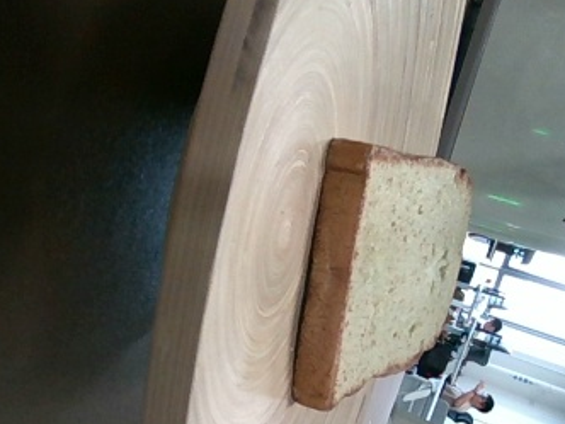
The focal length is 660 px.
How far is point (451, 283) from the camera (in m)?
0.278
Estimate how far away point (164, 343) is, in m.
0.114
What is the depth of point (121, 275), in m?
0.205
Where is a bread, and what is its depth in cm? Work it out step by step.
Location: (393, 213)
Edges: (361, 387), (404, 154)
Size in pixels = √((404 - 361)² + (387 - 154)²) = 237 px
True size ≈ 8.2 cm
Distance from the camera = focal length × true size / size in pixels = 660 × 8.2 / 237 = 22.8 cm
